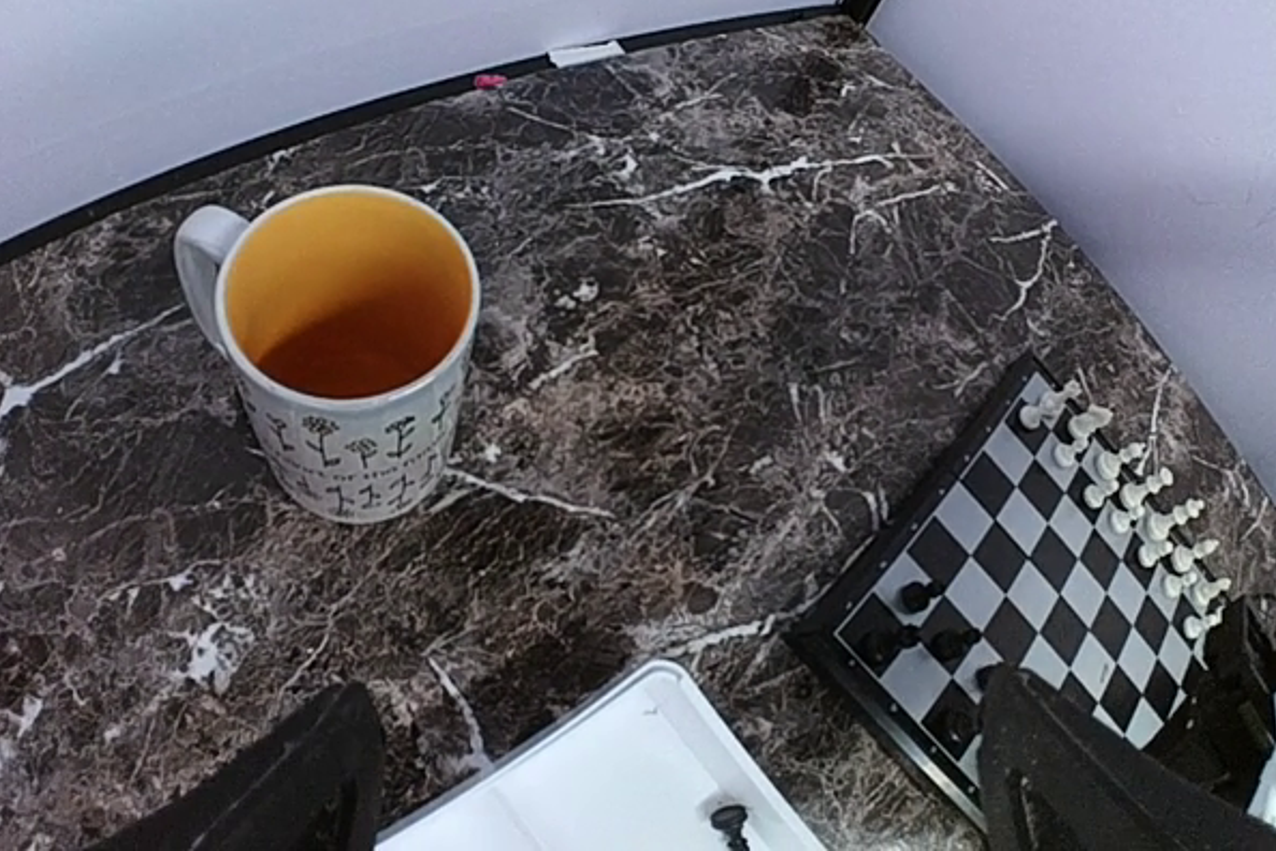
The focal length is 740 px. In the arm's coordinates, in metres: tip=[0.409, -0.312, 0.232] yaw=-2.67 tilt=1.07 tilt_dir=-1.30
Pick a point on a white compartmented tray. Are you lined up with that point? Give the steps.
White compartmented tray: at (632, 770)
Where the gripper would land if lowered vertically: (516, 764)
Gap right in the picture ≈ 0.054 m
Gap up in the picture ≈ 0.000 m
Picture right, in the arm's axes = (cos(yaw), sin(yaw)) = (cos(-2.67), sin(-2.67)) = (-0.891, -0.454)
Picture up, in the arm's axes = (-sin(yaw), cos(yaw)) = (0.454, -0.891)
Move = gap right * picture right + gap up * picture up = 0.054 * (-0.891, -0.454) + 0.000 * (0.454, -0.891) = (-0.048, -0.025) m
Target = tip + move = (0.409, -0.312) + (-0.048, -0.025) = (0.361, -0.337) m
Length of the move = sqrt((-0.048)^2 + (-0.025)^2) = 0.054 m
Lined up (within 0.02 m)? 0.054 >= 0.02, so no
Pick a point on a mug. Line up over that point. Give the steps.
Mug: at (336, 304)
Where the gripper would land if lowered vertically: (516, 764)
Gap right in the picture ≈ -0.091 m
Gap up in the picture ≈ 0.162 m
Picture right, in the arm's axes = (cos(yaw), sin(yaw)) = (cos(-2.67), sin(-2.67)) = (-0.891, -0.454)
Picture up, in the arm's axes = (-sin(yaw), cos(yaw)) = (0.454, -0.891)
Move = gap right * picture right + gap up * picture up = -0.091 * (-0.891, -0.454) + 0.162 * (0.454, -0.891) = (0.155, -0.103) m
Target = tip + move = (0.409, -0.312) + (0.155, -0.103) = (0.564, -0.415) m
Length of the move = sqrt(0.155^2 + (-0.103)^2) = 0.186 m
Lined up before moving (within 0.02 m)? 0.186 >= 0.02, so no
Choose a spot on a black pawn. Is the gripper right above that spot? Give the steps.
Black pawn: at (914, 598)
Where the gripper would land if lowered vertically: (516, 764)
Gap right in the picture ≈ 0.192 m
Gap up in the picture ≈ 0.079 m
Picture right, in the arm's axes = (cos(yaw), sin(yaw)) = (cos(-2.67), sin(-2.67)) = (-0.891, -0.454)
Picture up, in the arm's axes = (-sin(yaw), cos(yaw)) = (0.454, -0.891)
Move = gap right * picture right + gap up * picture up = 0.192 * (-0.891, -0.454) + 0.079 * (0.454, -0.891) = (-0.135, -0.158) m
Target = tip + move = (0.409, -0.312) + (-0.135, -0.158) = (0.274, -0.470) m
Length of the move = sqrt((-0.135)^2 + (-0.158)^2) = 0.208 m
Lined up (within 0.02 m)? 0.208 >= 0.02, so no
